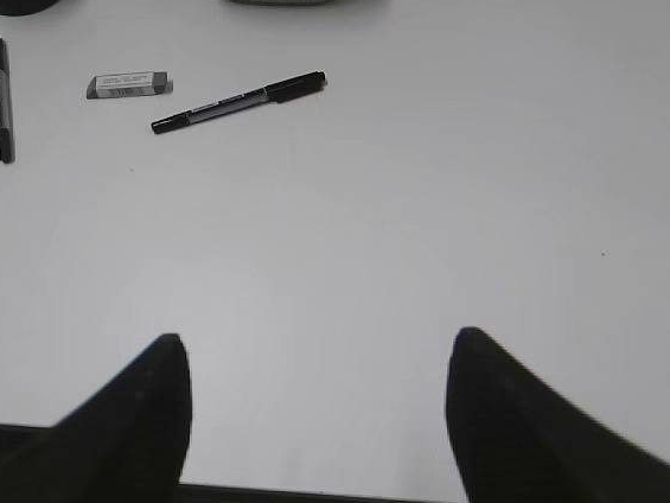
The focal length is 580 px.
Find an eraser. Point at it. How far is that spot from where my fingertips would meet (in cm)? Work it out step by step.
Where the fingertips would meet: pixel (321, 378), depth ≈ 12.1 cm
Eraser: pixel (129, 86), depth ≈ 45.0 cm
Ahead = object depth - fingertip depth = 45.0 - 12.1 = 32.9 cm
Right of the fingertips ≈ -15.0 cm
Down from the fingertips ≈ -15.6 cm
Total distance = √(ahead² + right² + down²) = √(32.9² + (-15.0)² + (-15.6)²) = 39.4 cm
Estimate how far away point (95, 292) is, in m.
0.373
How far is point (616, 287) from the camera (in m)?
0.369
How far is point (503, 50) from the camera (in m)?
0.477
